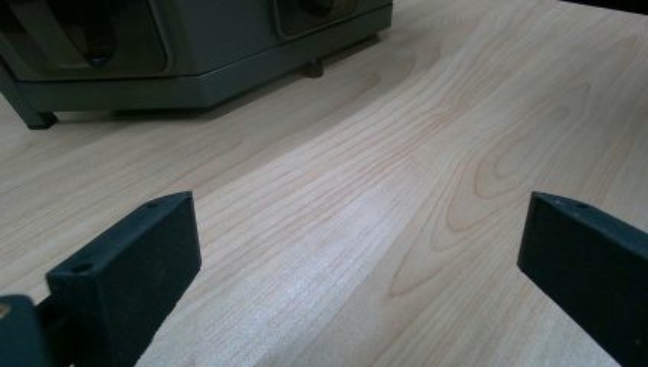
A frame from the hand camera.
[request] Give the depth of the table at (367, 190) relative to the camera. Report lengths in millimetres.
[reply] 118 millimetres.
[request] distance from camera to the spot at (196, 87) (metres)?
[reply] 0.137 metres.
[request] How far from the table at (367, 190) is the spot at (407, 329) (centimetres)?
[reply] 4.9 centimetres.
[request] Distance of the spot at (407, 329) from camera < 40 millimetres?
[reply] Nope.
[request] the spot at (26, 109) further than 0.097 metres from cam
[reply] Yep.
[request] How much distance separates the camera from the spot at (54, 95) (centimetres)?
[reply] 13.5 centimetres.
